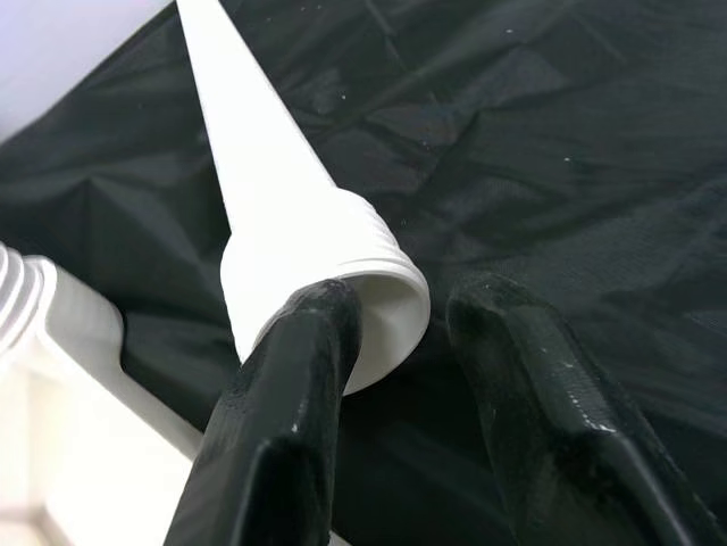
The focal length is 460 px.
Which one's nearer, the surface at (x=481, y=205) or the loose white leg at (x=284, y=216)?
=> I'd say the loose white leg at (x=284, y=216).
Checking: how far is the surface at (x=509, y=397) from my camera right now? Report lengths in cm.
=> 7.0 centimeters, roughly.
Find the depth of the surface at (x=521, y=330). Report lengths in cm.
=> It's roughly 6.8 centimeters from the lens.
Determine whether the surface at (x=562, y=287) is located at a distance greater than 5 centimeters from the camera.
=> Yes
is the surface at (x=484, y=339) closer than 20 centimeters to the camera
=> Yes
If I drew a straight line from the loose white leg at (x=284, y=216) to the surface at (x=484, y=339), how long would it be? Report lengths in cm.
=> Estimated: 6.5 centimeters.
